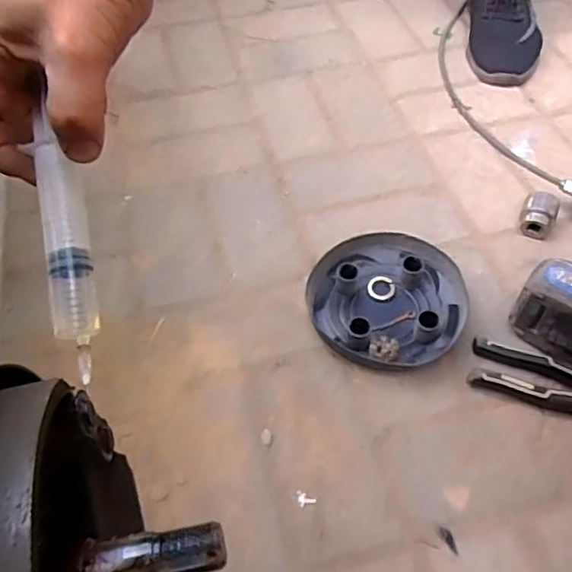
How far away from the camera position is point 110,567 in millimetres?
232

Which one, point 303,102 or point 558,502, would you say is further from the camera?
point 303,102

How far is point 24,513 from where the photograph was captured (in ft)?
0.588

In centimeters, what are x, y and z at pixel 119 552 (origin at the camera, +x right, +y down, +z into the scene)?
(-6.5, 10.5, 23.6)

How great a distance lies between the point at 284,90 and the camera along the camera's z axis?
912 mm

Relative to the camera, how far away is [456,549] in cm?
50.0

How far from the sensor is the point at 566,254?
0.685 m

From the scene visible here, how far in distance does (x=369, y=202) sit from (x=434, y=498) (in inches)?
14.38

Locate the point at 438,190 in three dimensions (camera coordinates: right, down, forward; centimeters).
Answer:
(19.2, -12.0, 75.5)

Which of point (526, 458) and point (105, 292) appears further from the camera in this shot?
point (105, 292)

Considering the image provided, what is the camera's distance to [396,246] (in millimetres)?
676

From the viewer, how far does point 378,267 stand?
2.213 ft

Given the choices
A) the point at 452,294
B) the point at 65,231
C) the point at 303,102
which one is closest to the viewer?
the point at 65,231

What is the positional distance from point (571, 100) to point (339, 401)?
598mm

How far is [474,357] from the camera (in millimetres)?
608

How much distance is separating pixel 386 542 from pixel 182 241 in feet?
1.328

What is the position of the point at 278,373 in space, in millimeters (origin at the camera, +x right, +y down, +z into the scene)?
(-7, 89, 606)

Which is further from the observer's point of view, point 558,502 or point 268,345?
point 268,345

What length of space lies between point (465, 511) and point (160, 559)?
359 millimetres

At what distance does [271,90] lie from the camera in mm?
906

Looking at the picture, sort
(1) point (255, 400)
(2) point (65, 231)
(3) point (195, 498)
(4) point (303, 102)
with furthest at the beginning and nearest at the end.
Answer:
1. (4) point (303, 102)
2. (1) point (255, 400)
3. (3) point (195, 498)
4. (2) point (65, 231)

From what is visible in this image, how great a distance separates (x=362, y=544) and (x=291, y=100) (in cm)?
62.9

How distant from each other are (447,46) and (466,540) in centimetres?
74.7
